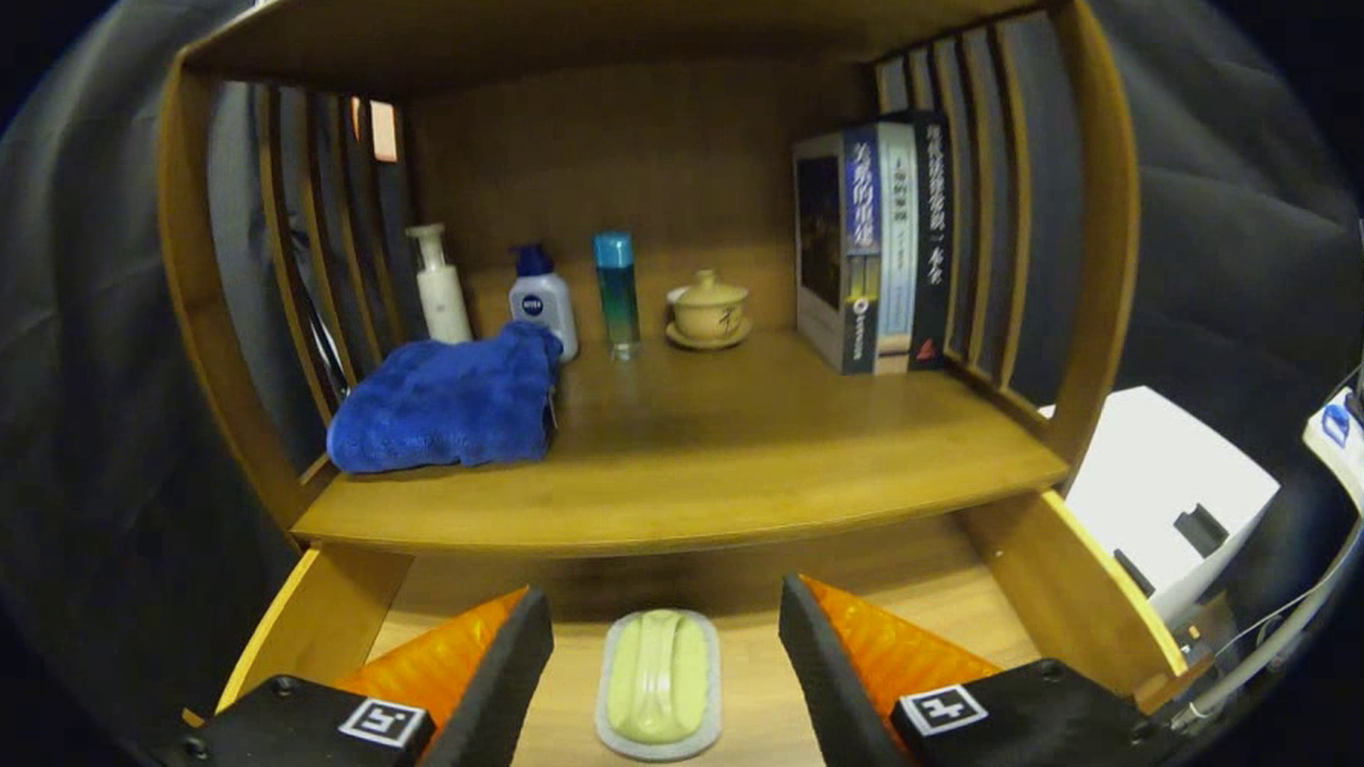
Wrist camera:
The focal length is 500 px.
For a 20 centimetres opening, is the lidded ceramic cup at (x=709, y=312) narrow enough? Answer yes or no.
Yes
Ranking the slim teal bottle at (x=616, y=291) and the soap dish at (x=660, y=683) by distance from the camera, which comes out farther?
The slim teal bottle is farther.
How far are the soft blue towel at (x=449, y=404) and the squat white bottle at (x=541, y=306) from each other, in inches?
I get 8.1 inches.
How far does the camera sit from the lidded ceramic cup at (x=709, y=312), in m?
I'd estimate 0.485 metres.
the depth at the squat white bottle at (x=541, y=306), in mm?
Somewhere near 487 millimetres.
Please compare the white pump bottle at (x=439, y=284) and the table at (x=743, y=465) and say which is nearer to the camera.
Looks like the table.
